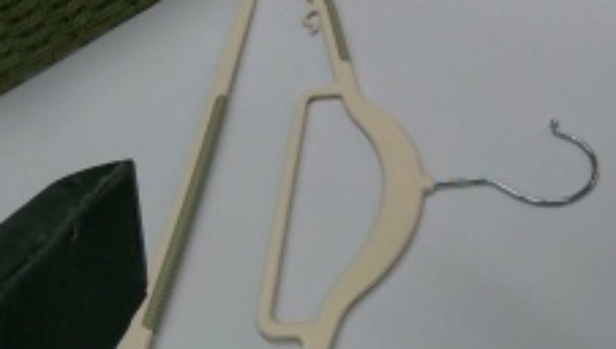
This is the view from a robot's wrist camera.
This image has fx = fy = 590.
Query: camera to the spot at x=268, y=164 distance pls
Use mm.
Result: 314 mm.
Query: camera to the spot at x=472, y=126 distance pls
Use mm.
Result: 299 mm.
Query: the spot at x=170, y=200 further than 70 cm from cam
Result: No.
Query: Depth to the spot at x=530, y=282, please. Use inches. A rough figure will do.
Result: 9 in.
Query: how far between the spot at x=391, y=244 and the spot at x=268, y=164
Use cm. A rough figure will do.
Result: 9 cm.
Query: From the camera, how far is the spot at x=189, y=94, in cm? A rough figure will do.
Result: 37 cm.
